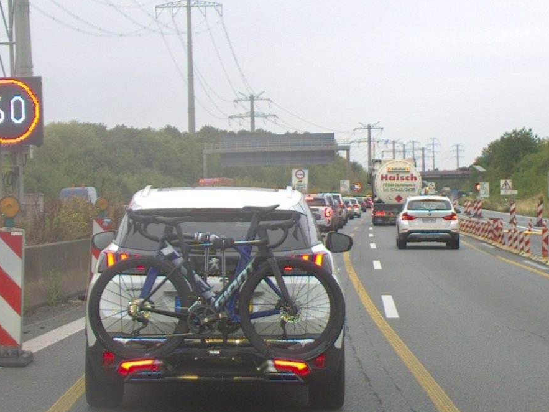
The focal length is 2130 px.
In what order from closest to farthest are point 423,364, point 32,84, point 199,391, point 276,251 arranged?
point 276,251, point 199,391, point 423,364, point 32,84

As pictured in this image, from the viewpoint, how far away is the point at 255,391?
47.8 ft

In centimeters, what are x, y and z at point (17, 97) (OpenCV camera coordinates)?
(-418, -175, 3454)

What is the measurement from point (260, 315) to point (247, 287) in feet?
1.09

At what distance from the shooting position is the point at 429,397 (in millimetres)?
16007

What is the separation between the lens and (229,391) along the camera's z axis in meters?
14.2

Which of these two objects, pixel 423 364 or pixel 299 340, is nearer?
pixel 299 340

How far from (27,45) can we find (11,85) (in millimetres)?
830

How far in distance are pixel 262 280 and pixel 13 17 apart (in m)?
21.8

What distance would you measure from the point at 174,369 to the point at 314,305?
3.25ft

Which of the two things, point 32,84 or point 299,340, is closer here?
point 299,340

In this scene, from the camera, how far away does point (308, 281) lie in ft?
46.6

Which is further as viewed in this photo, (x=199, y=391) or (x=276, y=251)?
(x=199, y=391)

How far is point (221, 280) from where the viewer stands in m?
13.9

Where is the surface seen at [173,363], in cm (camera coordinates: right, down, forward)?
(-64, 99, 1349)

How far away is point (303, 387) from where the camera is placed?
1349 cm

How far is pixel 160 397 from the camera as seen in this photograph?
530 inches

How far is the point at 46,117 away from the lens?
34545 millimetres

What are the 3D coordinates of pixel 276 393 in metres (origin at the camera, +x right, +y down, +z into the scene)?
(0.01, 1.17, 13.43)

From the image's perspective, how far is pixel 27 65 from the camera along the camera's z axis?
1377 inches

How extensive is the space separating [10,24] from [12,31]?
127 millimetres

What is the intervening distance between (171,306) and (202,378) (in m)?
0.88

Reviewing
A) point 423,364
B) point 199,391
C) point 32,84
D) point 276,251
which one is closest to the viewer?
point 276,251
